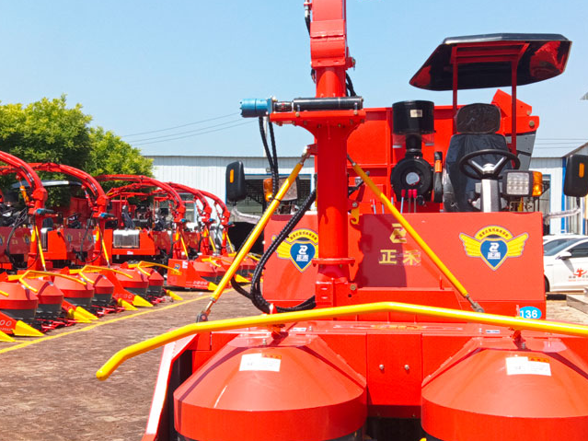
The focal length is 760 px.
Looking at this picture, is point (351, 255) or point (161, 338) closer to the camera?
point (161, 338)

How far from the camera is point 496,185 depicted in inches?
206

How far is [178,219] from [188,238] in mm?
3446

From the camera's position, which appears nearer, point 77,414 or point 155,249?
point 77,414

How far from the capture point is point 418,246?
15.1 ft

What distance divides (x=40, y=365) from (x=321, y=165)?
6.97 metres

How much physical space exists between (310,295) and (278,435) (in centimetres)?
219

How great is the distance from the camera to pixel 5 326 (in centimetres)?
1202

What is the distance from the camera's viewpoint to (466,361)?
131 inches

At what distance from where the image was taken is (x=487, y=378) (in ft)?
10.1

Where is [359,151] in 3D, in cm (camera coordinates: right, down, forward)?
(53, -56, 616)

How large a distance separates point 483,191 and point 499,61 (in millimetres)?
1297

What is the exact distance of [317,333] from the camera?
3.65 meters

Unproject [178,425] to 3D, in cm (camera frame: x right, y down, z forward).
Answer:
(-49, 88, 325)

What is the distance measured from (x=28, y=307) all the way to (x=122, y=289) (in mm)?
4402

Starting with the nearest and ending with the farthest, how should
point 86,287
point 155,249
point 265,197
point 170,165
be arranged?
point 265,197 → point 86,287 → point 155,249 → point 170,165

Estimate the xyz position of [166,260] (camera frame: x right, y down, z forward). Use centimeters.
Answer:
(-423, 131, 2522)

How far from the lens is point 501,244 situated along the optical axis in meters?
4.71

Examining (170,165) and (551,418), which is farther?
(170,165)

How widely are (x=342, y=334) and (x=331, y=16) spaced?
1.67 m

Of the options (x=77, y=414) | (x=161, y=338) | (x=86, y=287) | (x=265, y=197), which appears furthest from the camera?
(x=86, y=287)

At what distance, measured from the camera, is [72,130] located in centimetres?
3122

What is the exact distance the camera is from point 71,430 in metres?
6.58
